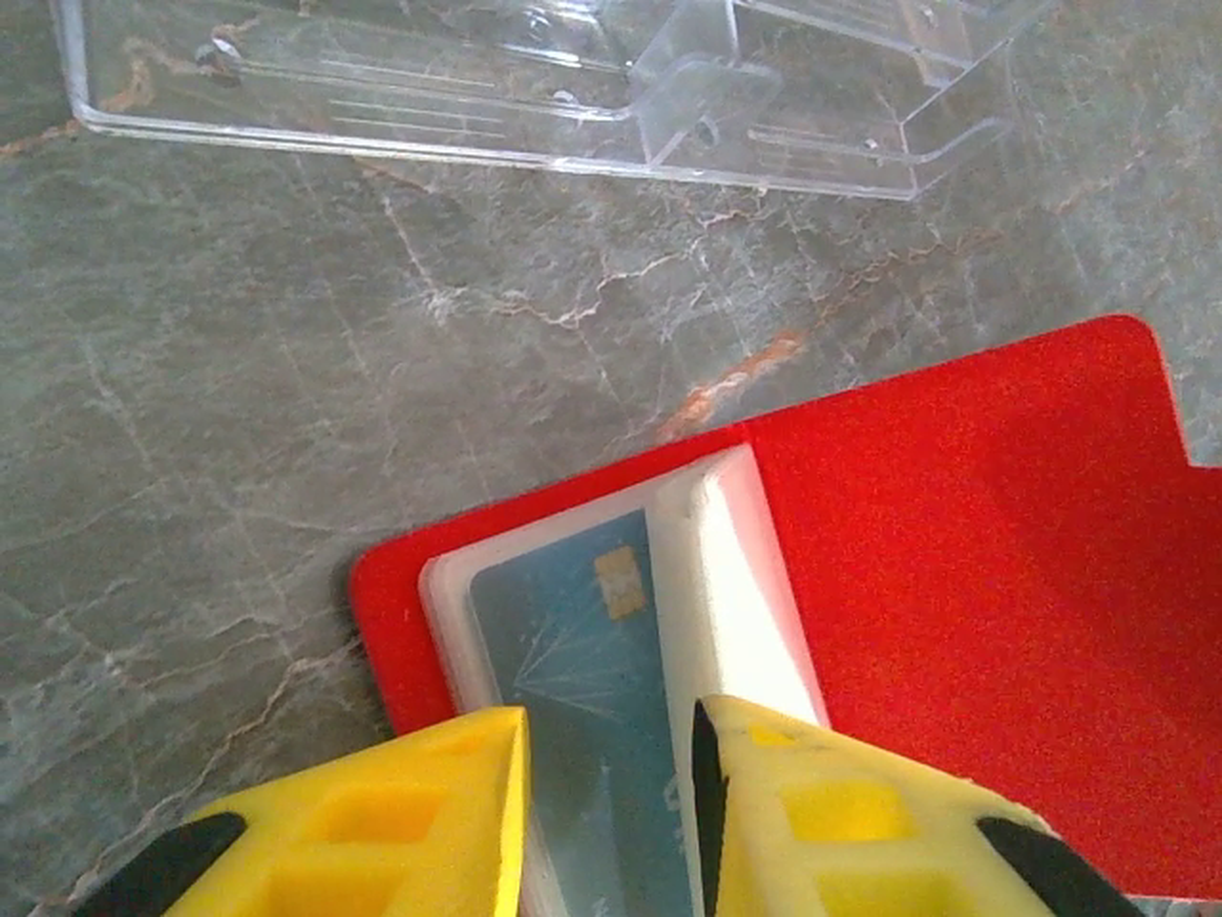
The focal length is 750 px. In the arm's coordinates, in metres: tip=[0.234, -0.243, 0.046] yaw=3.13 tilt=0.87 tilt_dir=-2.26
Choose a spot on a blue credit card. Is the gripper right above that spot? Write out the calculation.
Blue credit card: pixel (583, 669)
Going straight down, the gripper lands at: (549, 724)
Error right in the image ≈ 0.006 m
Error up in the image ≈ 0.007 m
Image right, in the arm's axes = (cos(yaw), sin(yaw)) = (cos(3.13), sin(3.13)) = (-1.000, 0.012)
Image up, in the arm's axes = (-sin(yaw), cos(yaw)) = (-0.012, -1.000)
Move = error right × image right + error up × image up = 0.006 × (-1.000, 0.012) + 0.007 × (-0.012, -1.000) = (-0.006, -0.007) m
New position = tip + move = (0.234, -0.243) + (-0.006, -0.007) = (0.228, -0.250) m
Distance to move = √((-0.006)² + (-0.007)²) = 0.009 m
Lined up (within 0.02 m)? 0.009 < 0.02, so yes
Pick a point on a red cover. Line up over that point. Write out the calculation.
Red cover: pixel (955, 554)
Going straight down, the gripper lands at: (549, 724)
Error right in the image ≈ 0.072 m
Error up in the image ≈ 0.024 m
Image right, in the arm's axes = (cos(yaw), sin(yaw)) = (cos(3.13), sin(3.13)) = (-1.000, 0.012)
Image up, in the arm's axes = (-sin(yaw), cos(yaw)) = (-0.012, -1.000)
Move = error right × image right + error up × image up = 0.072 × (-1.000, 0.012) + 0.024 × (-0.012, -1.000) = (-0.072, -0.023) m
New position = tip + move = (0.234, -0.243) + (-0.072, -0.023) = (0.162, -0.266) m
Distance to move = √((-0.072)² + (-0.023)²) = 0.076 m
Lined up to begin with (within 0.02 m)? 0.076 ≥ 0.02, so no
